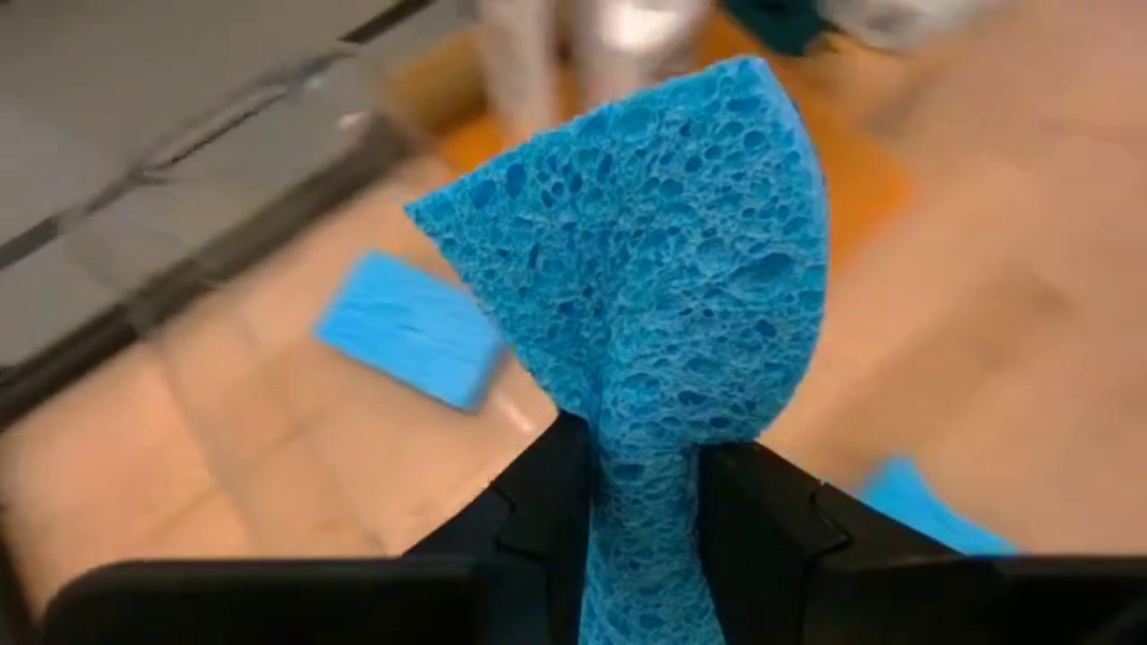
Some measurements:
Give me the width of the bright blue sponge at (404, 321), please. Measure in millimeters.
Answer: That'd be about 62 mm.
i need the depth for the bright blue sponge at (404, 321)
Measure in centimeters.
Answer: It's roughly 34.4 cm from the lens.
